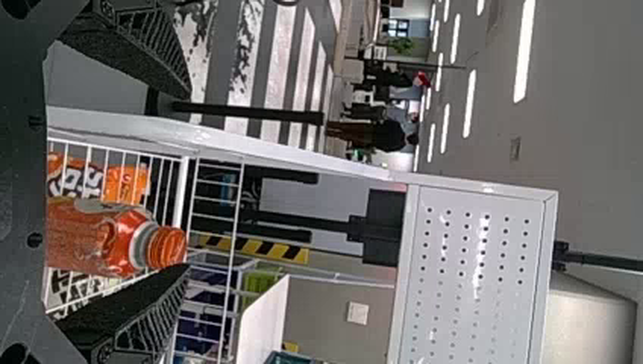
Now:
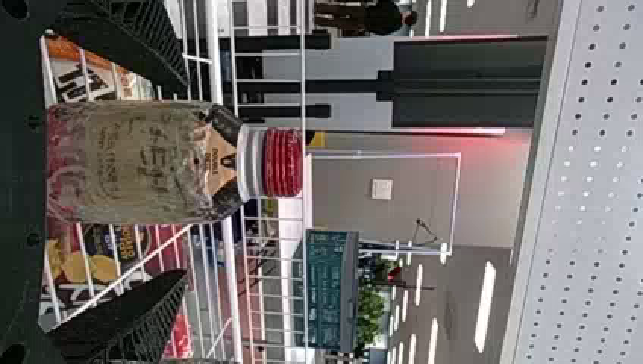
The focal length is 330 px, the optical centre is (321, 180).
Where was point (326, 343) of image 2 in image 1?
out of view
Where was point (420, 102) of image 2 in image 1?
[387, 246]
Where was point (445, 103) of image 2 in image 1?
hidden
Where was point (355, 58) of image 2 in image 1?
[345, 187]
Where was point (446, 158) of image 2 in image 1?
hidden
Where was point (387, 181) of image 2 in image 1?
[364, 305]
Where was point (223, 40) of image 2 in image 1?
[229, 164]
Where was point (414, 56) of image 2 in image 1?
[384, 205]
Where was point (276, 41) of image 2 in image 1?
[274, 172]
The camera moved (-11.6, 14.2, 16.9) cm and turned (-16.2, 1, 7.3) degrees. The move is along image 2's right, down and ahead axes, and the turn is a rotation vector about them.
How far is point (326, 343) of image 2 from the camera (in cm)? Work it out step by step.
Match in image 1: out of view, so can't triangulate
Depth by eye ≈ 140.1 cm
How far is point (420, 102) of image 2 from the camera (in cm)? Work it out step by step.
Match in image 1: (387, 246)
Lens distortion: small
With the camera's turn undone = (387, 246) rotated by (16.2, -1, -7.3) degrees = (382, 144)
Shift in y = 144 - 102 = 42 px
Pixels from centre = 144 - 180 = -36 px
Depth = (focal length · move down - pixels from centre · move ahead) / shift = (330 · 14.2 - (-36) · 16.9) / 42 = (4686 - (-608.4)) / 42 = 5294.4 / 42 = 126.1 cm
